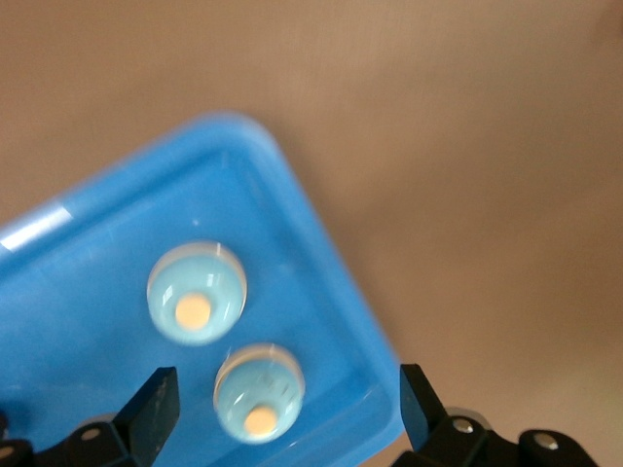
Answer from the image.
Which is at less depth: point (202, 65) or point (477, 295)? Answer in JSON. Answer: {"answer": "point (202, 65)"}
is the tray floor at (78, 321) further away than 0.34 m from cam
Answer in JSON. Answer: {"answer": false}
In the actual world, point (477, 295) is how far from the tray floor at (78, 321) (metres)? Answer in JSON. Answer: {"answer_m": 0.300}
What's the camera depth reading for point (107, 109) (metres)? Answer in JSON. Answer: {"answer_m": 0.233}
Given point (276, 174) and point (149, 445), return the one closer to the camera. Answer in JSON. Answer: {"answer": "point (149, 445)"}
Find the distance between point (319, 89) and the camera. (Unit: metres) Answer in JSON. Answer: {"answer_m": 0.255}
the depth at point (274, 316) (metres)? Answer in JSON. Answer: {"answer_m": 0.278}
